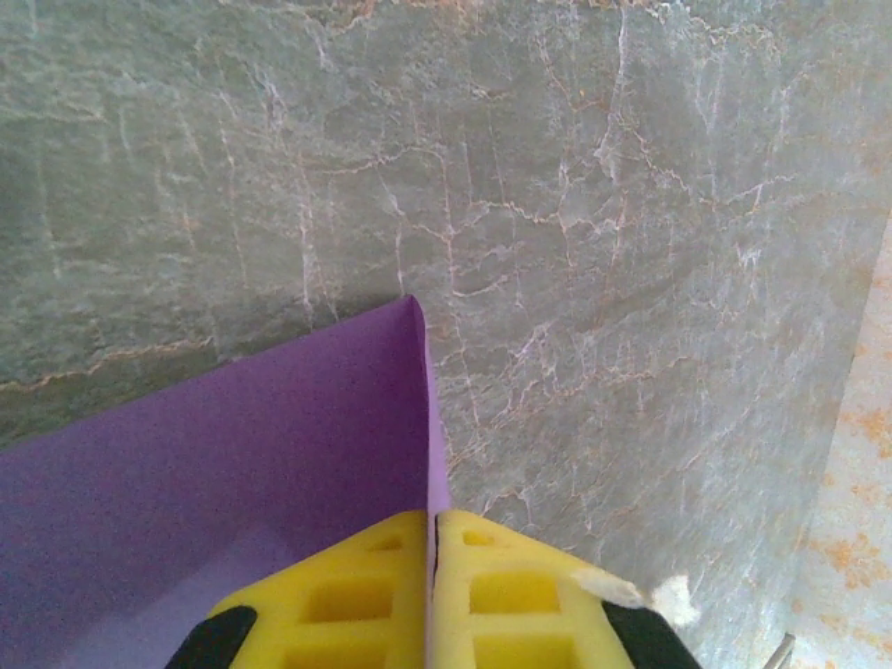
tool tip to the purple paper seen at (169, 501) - 4.5 cm
